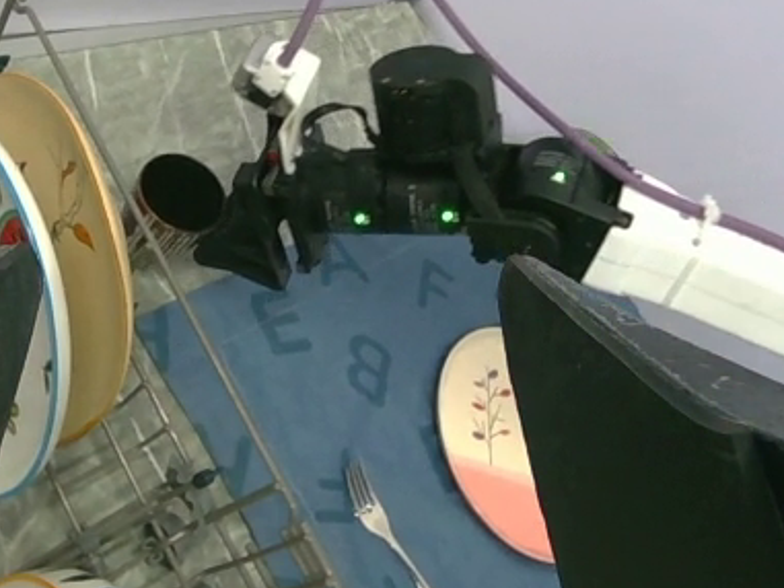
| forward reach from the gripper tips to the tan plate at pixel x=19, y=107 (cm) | 20.6 |
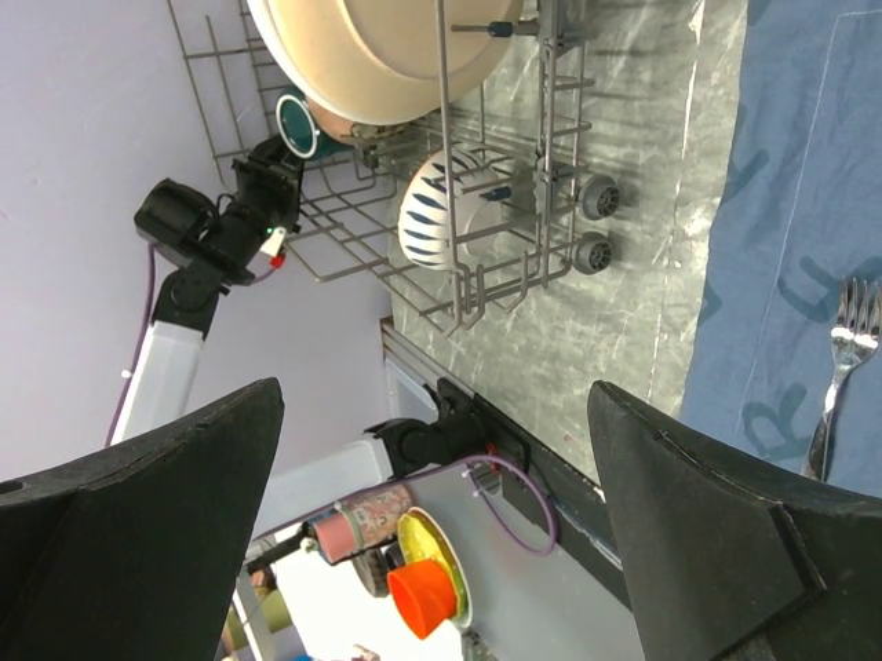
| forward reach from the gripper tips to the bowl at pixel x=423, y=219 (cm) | 24.9 |
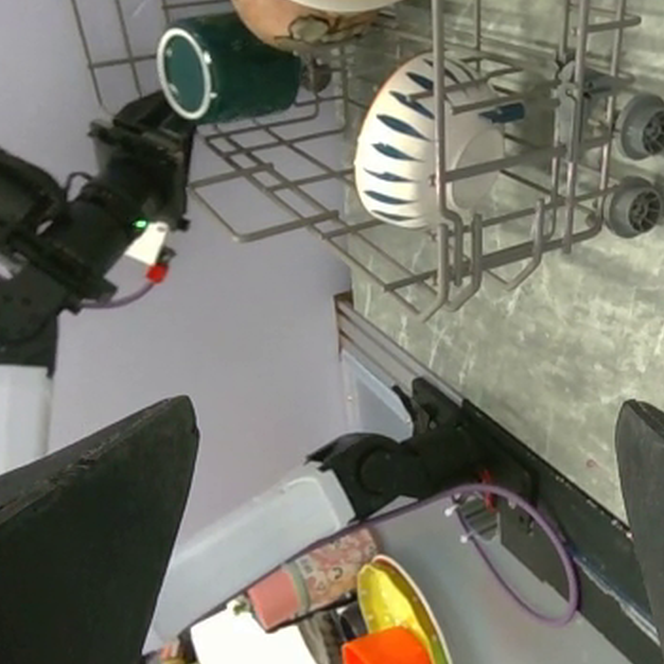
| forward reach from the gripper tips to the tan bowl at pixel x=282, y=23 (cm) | 41.1 |
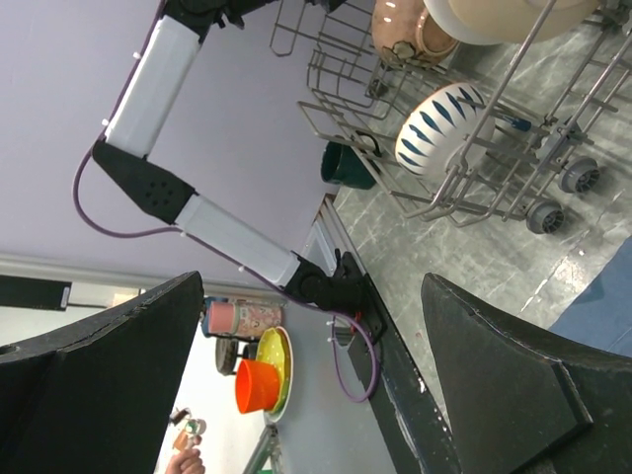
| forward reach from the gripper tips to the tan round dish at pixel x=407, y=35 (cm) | 41.3 |
